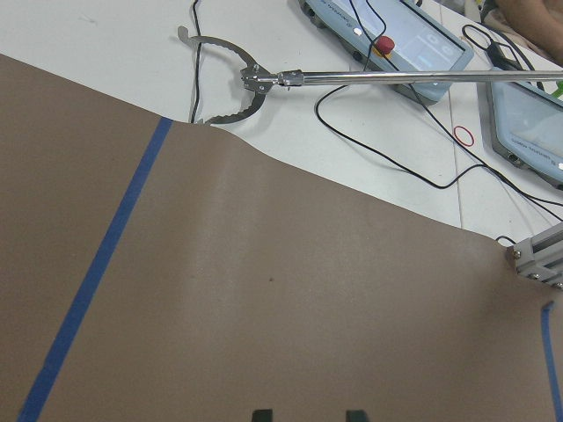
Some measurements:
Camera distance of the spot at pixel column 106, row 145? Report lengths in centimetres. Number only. 32
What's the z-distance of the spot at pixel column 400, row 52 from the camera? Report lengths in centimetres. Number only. 69
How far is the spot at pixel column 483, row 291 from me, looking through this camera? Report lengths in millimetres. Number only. 389
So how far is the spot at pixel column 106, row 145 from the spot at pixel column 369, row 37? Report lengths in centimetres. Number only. 51
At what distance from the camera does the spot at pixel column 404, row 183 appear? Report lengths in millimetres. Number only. 586
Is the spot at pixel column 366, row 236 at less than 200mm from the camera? no
